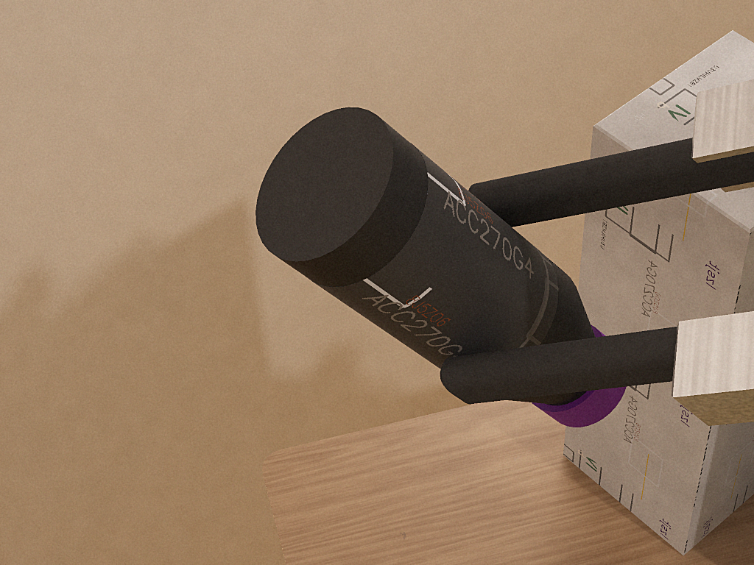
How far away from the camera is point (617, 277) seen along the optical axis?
59.7cm

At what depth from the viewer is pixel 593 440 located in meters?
0.679

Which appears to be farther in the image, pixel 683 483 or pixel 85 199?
pixel 85 199

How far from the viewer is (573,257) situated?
124.9cm

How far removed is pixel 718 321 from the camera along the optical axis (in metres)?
0.383

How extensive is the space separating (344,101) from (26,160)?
20.9cm

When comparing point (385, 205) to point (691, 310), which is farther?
point (691, 310)

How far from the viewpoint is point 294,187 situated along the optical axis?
0.408m

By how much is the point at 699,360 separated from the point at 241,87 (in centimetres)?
57.8

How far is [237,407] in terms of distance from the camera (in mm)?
1123

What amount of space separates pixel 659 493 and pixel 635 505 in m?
0.023

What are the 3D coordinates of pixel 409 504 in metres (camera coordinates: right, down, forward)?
(0.014, 0.096, 0.695)

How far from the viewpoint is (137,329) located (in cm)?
100.9

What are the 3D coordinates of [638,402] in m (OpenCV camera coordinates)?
(0.103, 0.047, 0.634)

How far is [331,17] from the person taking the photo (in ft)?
3.043

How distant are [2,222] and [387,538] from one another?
32.5cm

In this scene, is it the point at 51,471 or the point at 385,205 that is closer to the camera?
the point at 385,205
